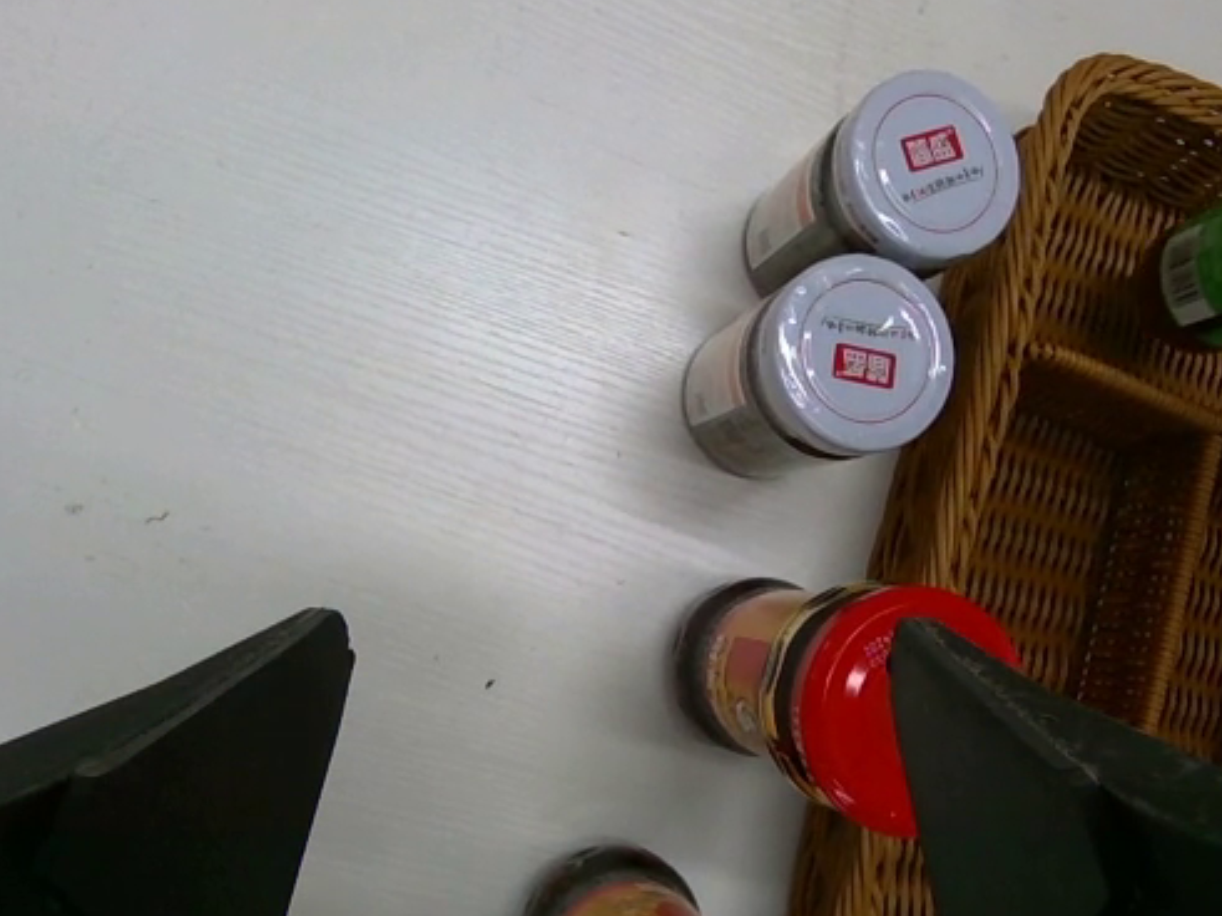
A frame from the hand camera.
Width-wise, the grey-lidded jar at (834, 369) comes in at 2.2 inches.
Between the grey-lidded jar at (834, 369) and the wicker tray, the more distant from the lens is the wicker tray.
